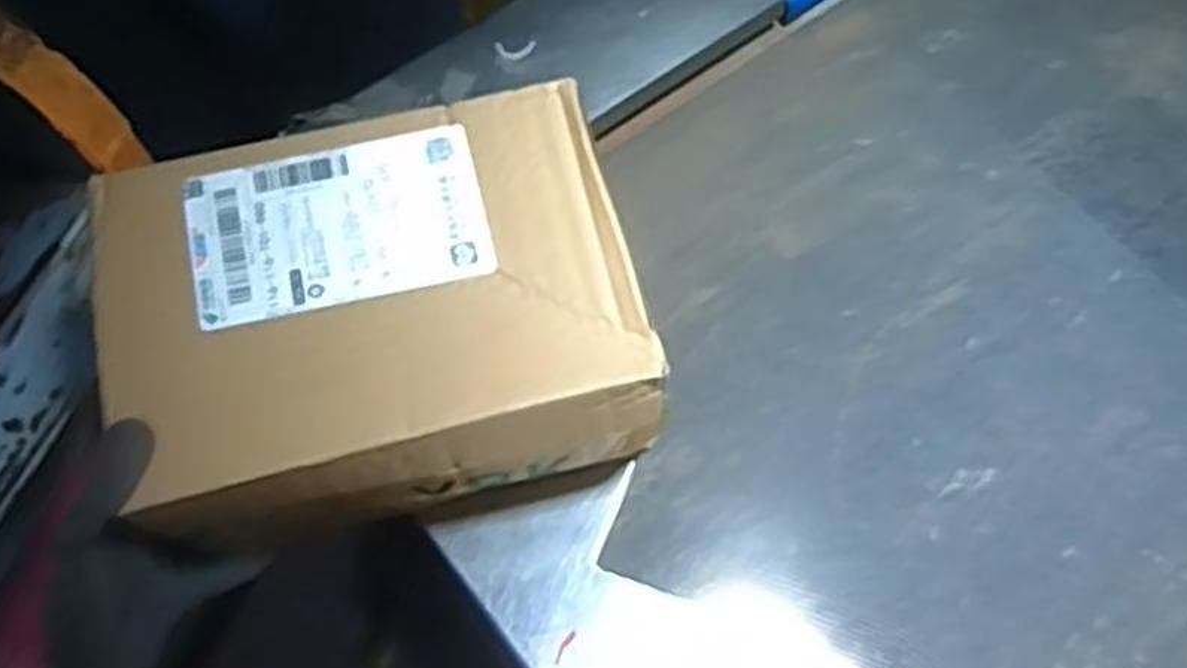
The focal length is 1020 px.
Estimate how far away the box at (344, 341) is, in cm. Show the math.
Opposite edges: (98, 377), (633, 265)
True span ≈ 26.1 cm
Span in the image = √((633 - 98)² + (377 - 265)²) = 547 px
Depth = focal length × true span / span in the image = 1020 × 26.1 / 547 = 48.7 cm
